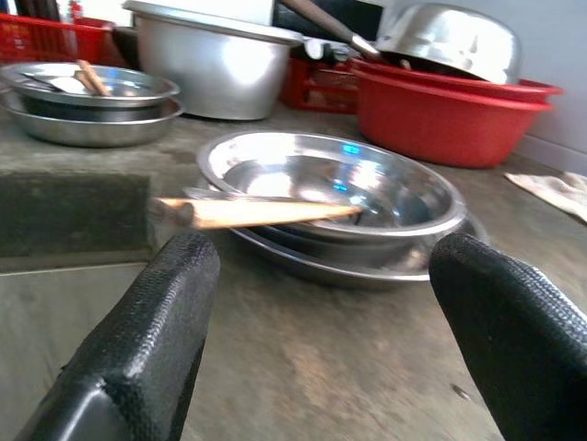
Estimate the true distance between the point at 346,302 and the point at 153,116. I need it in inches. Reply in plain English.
Straight line: 10.4 inches.

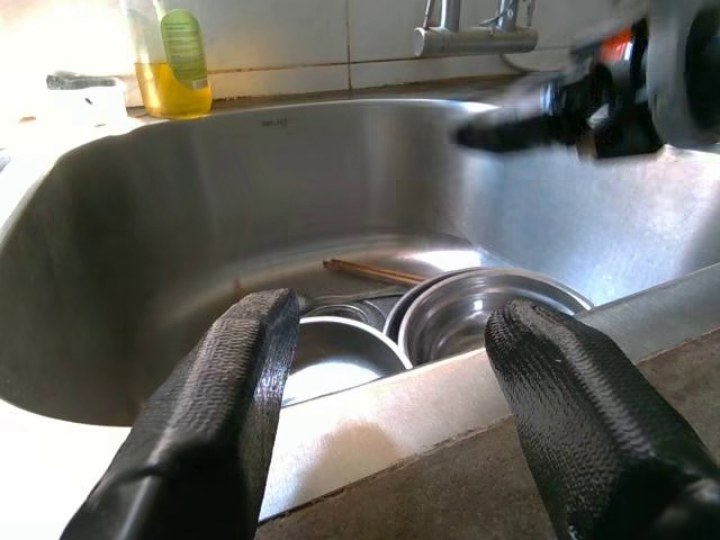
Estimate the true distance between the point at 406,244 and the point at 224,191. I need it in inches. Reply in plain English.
Straight line: 9.2 inches.

